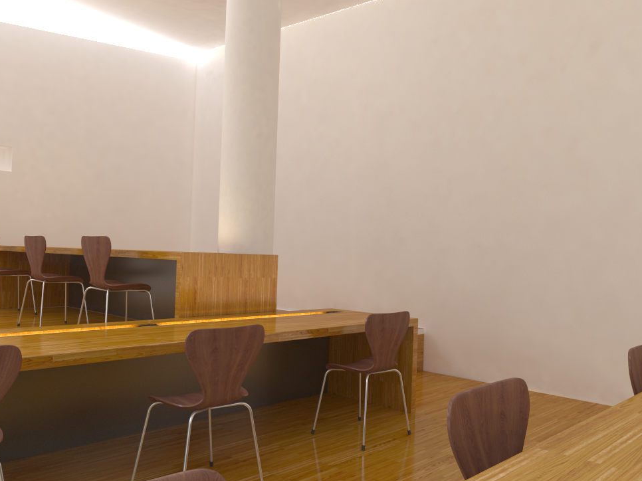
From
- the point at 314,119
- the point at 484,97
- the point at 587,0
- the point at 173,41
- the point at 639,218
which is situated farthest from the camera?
the point at 173,41

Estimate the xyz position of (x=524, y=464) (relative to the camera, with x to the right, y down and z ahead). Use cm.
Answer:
(39, 43, 113)

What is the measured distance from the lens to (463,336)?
4.96 meters

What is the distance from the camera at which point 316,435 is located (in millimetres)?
3233

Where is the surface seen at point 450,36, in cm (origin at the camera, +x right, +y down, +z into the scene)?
(114, -178, 517)

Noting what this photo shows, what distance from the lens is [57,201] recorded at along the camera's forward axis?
6.51 m

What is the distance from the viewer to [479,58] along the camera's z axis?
4969 mm

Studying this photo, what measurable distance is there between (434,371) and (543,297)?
118 cm

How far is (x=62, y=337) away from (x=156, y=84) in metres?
5.52

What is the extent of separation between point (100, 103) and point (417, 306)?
435 cm

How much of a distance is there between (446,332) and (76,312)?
3.42 m

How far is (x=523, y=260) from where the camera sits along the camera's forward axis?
4630 millimetres

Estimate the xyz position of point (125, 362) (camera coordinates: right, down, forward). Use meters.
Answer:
(-1.03, 0.64, 3.10)

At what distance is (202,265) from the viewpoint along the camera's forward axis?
352cm

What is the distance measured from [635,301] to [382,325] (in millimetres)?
2076

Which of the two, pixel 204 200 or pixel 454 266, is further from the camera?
pixel 204 200

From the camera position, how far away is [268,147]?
14.6 ft

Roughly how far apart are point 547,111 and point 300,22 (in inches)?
122

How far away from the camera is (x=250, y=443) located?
3060mm

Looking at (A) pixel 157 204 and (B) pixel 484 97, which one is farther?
(A) pixel 157 204

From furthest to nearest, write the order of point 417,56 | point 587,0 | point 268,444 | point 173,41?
point 173,41, point 417,56, point 587,0, point 268,444

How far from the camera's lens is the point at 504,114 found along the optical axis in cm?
479

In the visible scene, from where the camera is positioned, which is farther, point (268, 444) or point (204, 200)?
point (204, 200)
